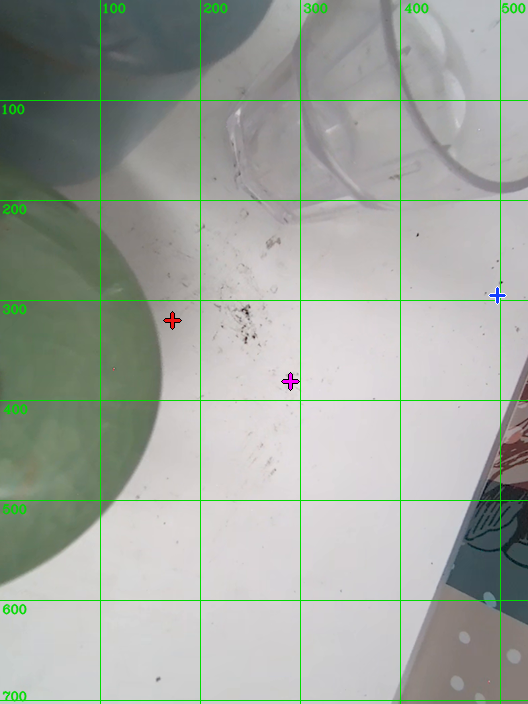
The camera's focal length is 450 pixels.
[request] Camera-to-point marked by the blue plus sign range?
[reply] 29.5 cm
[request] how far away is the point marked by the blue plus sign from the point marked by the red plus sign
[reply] 20.3 cm
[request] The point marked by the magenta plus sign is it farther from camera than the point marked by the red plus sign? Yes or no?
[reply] Yes
